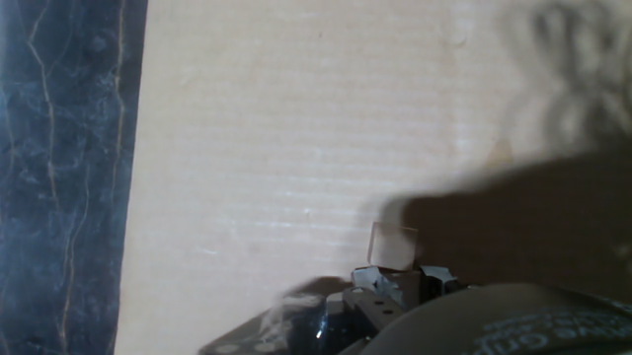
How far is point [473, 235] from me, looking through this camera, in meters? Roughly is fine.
0.22 m
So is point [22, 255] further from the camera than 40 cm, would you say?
No
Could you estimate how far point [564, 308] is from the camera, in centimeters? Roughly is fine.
9 cm
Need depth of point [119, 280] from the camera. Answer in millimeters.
230 mm
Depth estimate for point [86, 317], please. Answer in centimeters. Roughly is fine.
23 cm
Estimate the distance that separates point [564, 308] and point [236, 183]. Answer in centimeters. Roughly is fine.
17 cm
